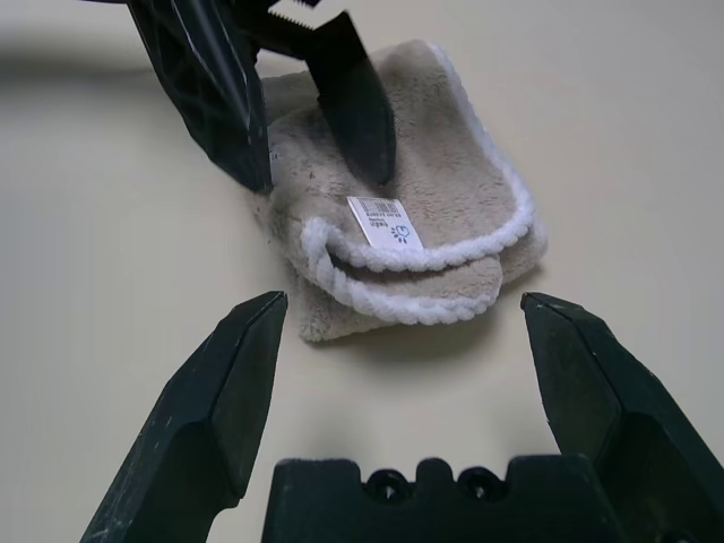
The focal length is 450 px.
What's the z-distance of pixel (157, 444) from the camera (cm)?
Estimated at 7.0 centimetres.
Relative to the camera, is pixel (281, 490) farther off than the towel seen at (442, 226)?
no
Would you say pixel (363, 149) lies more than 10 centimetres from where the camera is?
yes
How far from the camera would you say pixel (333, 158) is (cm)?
Around 20.2 centimetres.
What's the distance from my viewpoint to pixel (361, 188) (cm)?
Around 20.2 centimetres.
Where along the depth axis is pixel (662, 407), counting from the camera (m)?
It's about 0.075 metres away.
